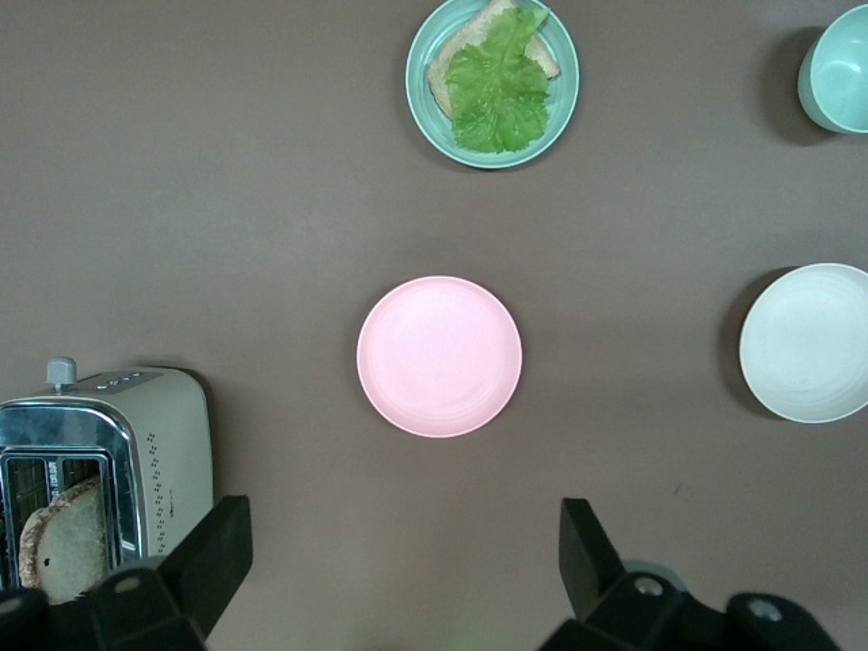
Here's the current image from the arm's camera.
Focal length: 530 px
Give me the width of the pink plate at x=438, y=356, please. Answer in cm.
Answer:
About 20.1 centimeters.
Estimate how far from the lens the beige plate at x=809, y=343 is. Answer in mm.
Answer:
About 647 millimeters.
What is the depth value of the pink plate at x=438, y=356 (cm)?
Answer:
About 65.7 centimeters.
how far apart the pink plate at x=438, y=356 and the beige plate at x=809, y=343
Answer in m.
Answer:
About 0.460 meters.
